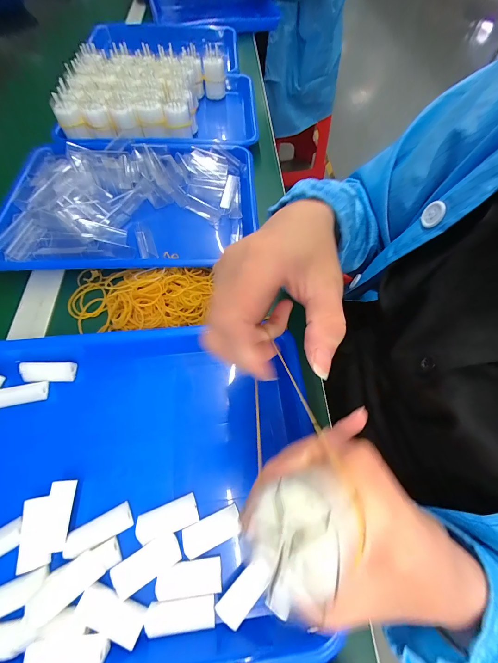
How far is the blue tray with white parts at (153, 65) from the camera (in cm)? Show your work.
Edges: (50, 97), (254, 105)
Actual size ≈ 35.8 cm
Apparent size = √((254 - 50)² + (105 - 97)²) = 204 px
Focal length ≈ 280 px
Distance = focal length × actual size / apparent size = 280 × 35.8 / 204 = 49.1 cm
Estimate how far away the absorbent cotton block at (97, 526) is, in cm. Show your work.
Edges: (62, 551), (131, 512)
Actual size ≈ 6.1 cm
Apparent size = √((131 - 62)² + (551 - 512)²) = 79 px
Distance = focal length × actual size / apparent size = 280 × 6.1 / 79 = 21.6 cm
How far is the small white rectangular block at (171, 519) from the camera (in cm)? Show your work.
Edges: (135, 534), (196, 506)
Actual size ≈ 5.3 cm
Apparent size = √((196 - 135)² + (534 - 506)²) = 67 px
Distance = focal length × actual size / apparent size = 280 × 5.3 / 67 = 22.1 cm
